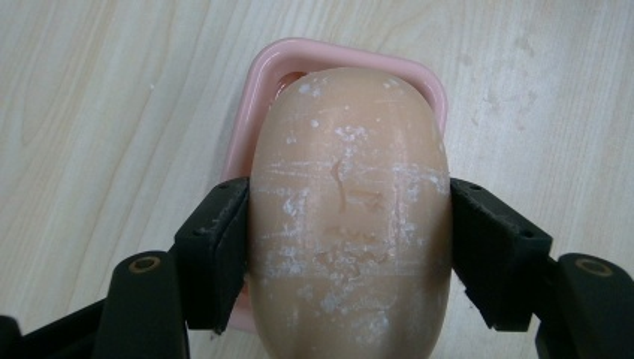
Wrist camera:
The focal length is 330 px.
Can you tell if the pink dish at x=257, y=83 is more than 6.4 cm away from the camera? Reply YES or NO. YES
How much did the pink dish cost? I can't tell what the dish cost from this photo.
Point x=26, y=247 or point x=244, y=237, farther from camera? Point x=26, y=247
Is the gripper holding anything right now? Yes, it has a rounded, peach-tan object that looks like a bar of soap between its two black jaws.
need distance point x=26, y=247 to point x=265, y=26 ~16.7 cm
I'd like to know the distance between the pink dish at x=257, y=83 and point x=476, y=192. ~9.4 cm
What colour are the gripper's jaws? The gripper's jaws are black.
